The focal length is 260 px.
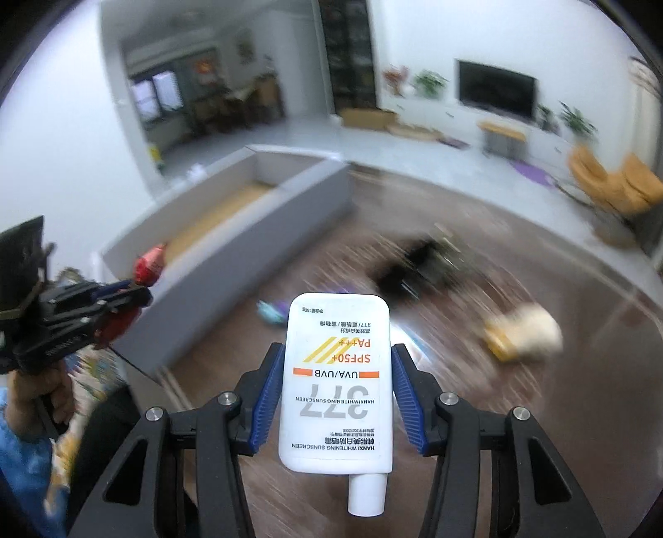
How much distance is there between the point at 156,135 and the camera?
2.86 m

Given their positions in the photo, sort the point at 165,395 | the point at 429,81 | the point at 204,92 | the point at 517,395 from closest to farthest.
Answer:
the point at 517,395, the point at 165,395, the point at 429,81, the point at 204,92

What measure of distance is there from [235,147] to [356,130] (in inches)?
60.91

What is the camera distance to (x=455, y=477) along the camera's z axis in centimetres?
4.4

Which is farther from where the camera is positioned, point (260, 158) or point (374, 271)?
point (260, 158)

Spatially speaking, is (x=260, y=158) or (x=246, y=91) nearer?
(x=260, y=158)

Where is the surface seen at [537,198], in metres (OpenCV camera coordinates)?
(1.563, -0.665, 1.435)

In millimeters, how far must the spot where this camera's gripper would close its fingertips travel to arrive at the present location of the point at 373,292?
222

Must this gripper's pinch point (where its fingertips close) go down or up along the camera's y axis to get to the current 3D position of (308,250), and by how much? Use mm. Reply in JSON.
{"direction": "up", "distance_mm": 91}

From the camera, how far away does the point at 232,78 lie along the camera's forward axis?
284.7cm

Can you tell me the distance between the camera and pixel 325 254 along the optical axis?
0.41 metres

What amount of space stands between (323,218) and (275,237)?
0.11 metres

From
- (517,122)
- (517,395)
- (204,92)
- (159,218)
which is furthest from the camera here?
(204,92)

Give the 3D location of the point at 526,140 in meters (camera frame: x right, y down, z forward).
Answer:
(1.876, -1.400, 1.672)

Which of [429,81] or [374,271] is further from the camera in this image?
[429,81]

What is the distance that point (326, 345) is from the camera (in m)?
0.11

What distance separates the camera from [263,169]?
612 mm

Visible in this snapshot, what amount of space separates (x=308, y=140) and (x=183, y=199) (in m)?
2.52

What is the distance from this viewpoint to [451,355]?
267 mm

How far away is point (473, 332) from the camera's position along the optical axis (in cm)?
28.2

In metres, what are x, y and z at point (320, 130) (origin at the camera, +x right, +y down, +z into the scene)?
(-0.188, -1.934, 2.806)

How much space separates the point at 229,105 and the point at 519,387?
449.8 centimetres

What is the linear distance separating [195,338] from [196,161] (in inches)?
134.47

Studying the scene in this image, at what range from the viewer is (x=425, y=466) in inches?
7.53

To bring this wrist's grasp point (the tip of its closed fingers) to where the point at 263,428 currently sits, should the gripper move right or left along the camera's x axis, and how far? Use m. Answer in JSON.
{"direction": "left", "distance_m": 0.025}

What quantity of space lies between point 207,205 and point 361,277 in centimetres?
44.5

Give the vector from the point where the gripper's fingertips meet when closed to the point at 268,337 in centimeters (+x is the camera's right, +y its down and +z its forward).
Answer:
(-8.6, 3.3, 18.7)
